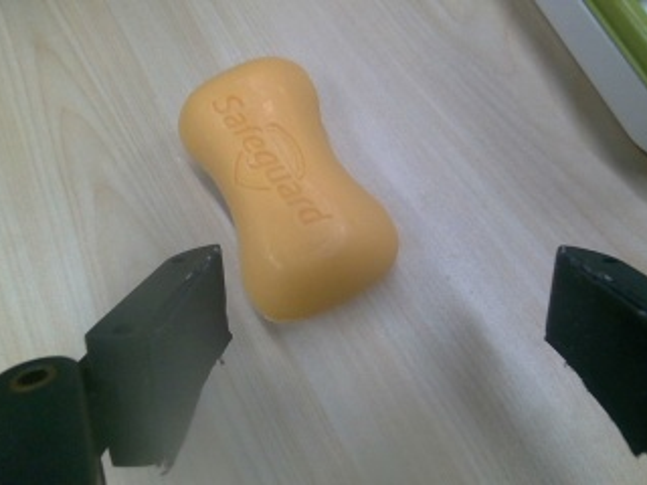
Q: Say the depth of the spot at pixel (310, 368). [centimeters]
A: 15.0 centimeters
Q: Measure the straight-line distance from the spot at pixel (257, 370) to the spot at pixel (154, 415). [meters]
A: 0.086 meters
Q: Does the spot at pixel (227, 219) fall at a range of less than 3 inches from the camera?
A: Nope
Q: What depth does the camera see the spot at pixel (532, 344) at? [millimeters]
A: 140 millimeters
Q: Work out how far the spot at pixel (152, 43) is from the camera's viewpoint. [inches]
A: 7.8 inches
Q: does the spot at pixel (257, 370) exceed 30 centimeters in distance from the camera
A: Nope
